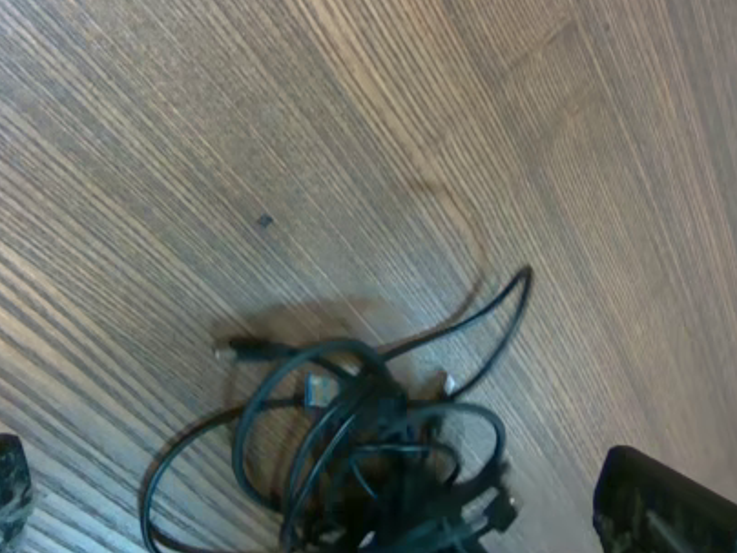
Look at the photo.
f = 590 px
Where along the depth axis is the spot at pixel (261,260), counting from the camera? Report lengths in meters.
around 0.217 m
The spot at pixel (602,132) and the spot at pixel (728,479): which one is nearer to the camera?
the spot at pixel (602,132)
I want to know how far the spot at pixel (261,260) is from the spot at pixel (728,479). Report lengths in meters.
around 0.432 m
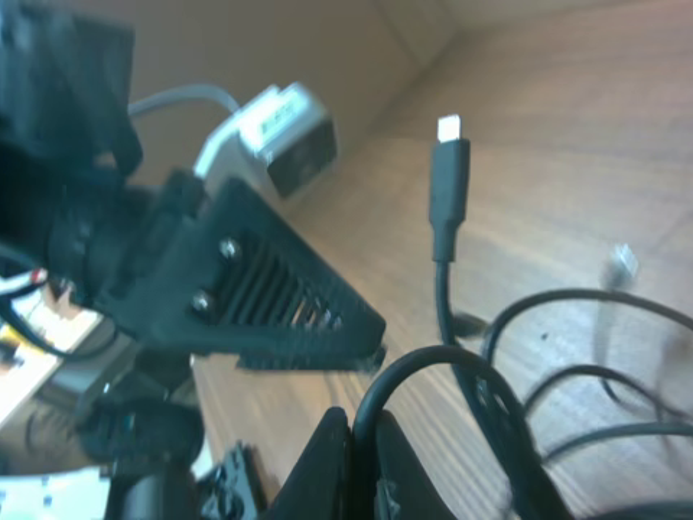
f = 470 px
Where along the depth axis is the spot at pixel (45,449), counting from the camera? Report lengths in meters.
around 2.286 m
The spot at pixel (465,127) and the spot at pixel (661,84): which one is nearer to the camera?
the spot at pixel (661,84)
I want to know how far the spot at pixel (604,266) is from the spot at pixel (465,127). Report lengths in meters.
around 0.349 m
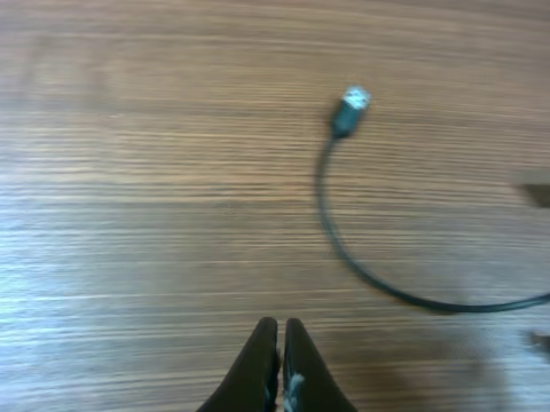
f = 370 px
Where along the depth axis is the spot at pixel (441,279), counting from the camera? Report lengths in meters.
around 0.189 m
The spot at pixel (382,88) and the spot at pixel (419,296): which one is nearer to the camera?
the spot at pixel (419,296)
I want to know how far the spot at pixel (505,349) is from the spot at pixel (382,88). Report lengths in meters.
around 0.161 m
